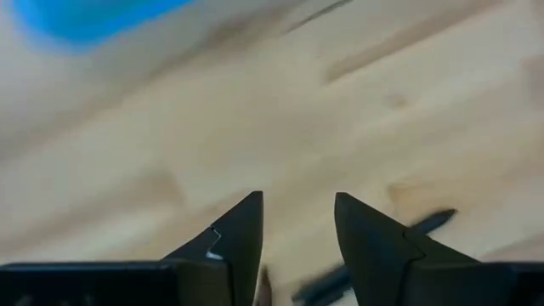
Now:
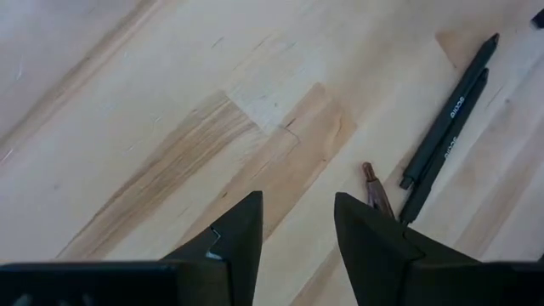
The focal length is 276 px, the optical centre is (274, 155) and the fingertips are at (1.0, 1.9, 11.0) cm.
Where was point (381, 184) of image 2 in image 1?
[271, 291]
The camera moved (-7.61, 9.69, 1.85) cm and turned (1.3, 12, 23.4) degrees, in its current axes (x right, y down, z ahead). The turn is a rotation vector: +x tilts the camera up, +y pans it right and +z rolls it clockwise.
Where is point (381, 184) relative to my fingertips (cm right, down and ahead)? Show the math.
Same point in image 1: (271, 291)
Lens distortion: small
Corrected for the turn = (271, 291) rotated by (-1.3, -12, -23.4) degrees = (271, 301)
Shift in y = 301 - 184 = 117 px
Pixels from centre = 301 - 155 = 146 px
Depth = (focal length * move down - pixels from centre * move ahead) / shift = (276 * 9.69 - 146 * 1.85) / 117 = (2674.44 - 270.1) / 117 = 2404.34 / 117 = 20.5 cm
Right of the camera = (x - centre x) * depth / focal length = (381 - 274) * 20.5 / 276 = 7.9 cm
Down from the camera = (y - centre y) * depth / focal length = (184 - 155) * 20.5 / 276 = 2.2 cm
Offset = (right, down, depth) - fingertips = (7.9, 2.2, 20.5) - (1.0, 1.9, 11.0) = (6.9, 0.3, 9.5) cm
Between the fingers? no
